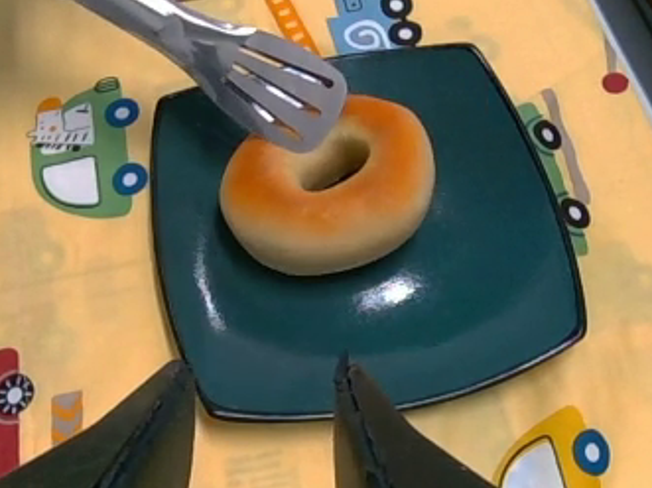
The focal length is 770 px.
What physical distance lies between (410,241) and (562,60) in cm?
15.2

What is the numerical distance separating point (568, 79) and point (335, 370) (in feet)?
0.69

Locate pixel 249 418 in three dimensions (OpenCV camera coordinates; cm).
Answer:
(-3.2, 7.3, 31.8)

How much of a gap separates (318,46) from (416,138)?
0.381ft

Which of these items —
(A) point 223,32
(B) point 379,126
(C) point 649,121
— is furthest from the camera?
(C) point 649,121

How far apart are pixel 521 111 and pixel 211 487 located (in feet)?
0.81

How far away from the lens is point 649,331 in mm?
354

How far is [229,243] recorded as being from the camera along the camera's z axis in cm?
35.2

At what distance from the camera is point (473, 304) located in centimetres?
33.9

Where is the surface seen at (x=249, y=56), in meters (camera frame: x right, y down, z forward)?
(-0.032, -0.078, 0.325)

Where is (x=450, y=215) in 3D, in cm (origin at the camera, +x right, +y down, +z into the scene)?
(5.7, -1.3, 35.9)

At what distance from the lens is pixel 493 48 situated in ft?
1.42

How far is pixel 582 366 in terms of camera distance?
1.135 ft

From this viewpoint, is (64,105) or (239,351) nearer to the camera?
(239,351)

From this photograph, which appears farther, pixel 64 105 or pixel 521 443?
pixel 64 105

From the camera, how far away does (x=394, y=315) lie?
1.108ft

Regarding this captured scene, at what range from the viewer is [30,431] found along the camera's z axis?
33.1 centimetres

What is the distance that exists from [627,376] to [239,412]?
173mm

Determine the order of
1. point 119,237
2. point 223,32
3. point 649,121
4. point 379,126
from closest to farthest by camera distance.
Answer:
point 223,32 → point 379,126 → point 119,237 → point 649,121

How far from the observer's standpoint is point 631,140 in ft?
1.32

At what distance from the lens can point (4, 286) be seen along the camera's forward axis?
0.36 meters

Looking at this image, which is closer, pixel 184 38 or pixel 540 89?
pixel 184 38

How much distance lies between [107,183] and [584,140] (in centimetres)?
24.5
